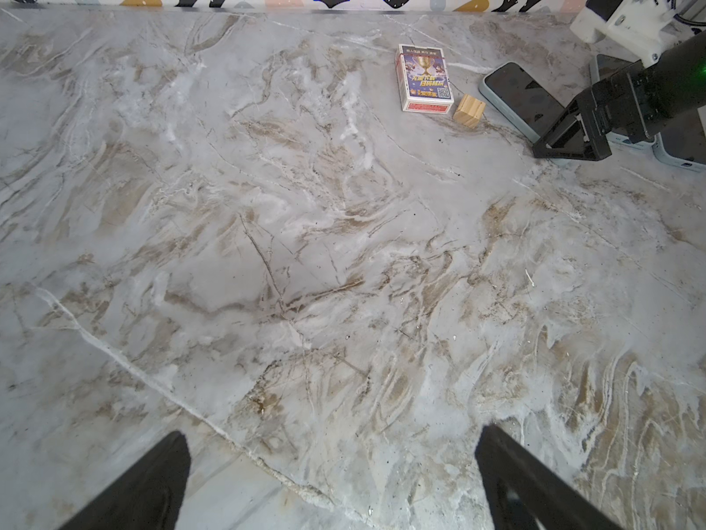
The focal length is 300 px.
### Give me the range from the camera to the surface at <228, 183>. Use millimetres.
Around 305 mm.

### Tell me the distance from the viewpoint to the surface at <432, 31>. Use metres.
0.457 m or so.

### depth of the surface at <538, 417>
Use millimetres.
276 mm from the camera.

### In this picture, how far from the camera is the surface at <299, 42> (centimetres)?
Around 40.1 cm.

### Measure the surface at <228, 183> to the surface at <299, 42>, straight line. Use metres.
Around 0.225 m, point to point.

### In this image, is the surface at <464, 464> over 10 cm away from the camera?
yes

